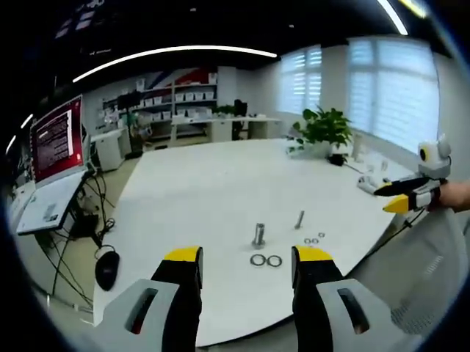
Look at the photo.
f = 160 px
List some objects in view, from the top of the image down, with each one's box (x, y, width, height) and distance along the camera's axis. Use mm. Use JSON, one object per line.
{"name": "white storage bin", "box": [209, 73, 8, 11], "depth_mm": 4611}
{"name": "white storage bin", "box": [136, 78, 9, 14], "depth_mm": 3773}
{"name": "white storage bin", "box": [175, 93, 9, 10], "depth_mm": 4500}
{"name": "green potted plant", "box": [287, 107, 65, 50], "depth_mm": 859}
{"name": "white storage bin", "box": [187, 109, 9, 9], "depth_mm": 4865}
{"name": "white storage bin", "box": [162, 111, 9, 9], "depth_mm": 4572}
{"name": "white cabinet", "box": [209, 121, 23, 21], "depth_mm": 3038}
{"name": "metal bolt", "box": [252, 223, 13, 26], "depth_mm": 341}

